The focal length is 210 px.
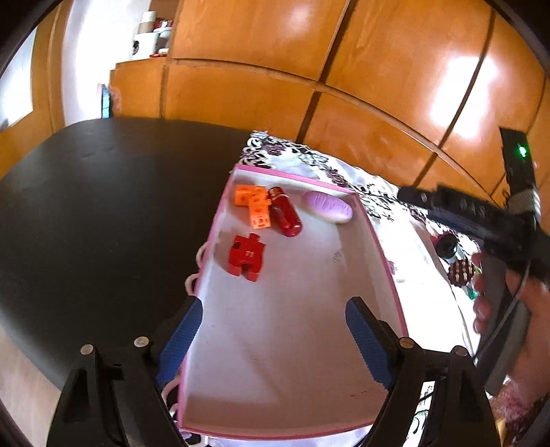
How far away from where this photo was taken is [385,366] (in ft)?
0.203

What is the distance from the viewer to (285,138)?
0.494m

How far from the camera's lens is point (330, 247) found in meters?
0.251

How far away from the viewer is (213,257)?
19.9 cm

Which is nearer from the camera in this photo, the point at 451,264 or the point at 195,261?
the point at 195,261

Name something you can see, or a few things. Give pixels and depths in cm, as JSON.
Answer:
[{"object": "red cylinder", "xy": [285, 213], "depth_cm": 24.0}, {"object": "pink-rimmed white box", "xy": [321, 298], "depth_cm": 20.1}, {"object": "orange block", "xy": [256, 204], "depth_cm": 23.8}, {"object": "dark table", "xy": [102, 213], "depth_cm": 20.1}]

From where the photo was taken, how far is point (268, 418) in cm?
11.6

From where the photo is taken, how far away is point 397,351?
6.5cm

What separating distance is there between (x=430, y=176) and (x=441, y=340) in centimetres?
52.0

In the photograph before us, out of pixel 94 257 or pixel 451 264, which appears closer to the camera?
pixel 94 257

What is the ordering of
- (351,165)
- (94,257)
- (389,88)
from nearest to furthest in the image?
(94,257) < (389,88) < (351,165)

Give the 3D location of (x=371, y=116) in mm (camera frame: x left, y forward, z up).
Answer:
(-242, 415, 307)

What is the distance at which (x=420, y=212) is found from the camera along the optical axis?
440 mm

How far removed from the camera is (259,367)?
5.65 inches

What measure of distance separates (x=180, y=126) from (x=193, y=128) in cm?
3.5

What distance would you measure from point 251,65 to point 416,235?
514 millimetres

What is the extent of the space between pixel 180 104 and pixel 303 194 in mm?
430

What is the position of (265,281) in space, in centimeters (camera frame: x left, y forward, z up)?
(0.8, 19.7, -3.9)
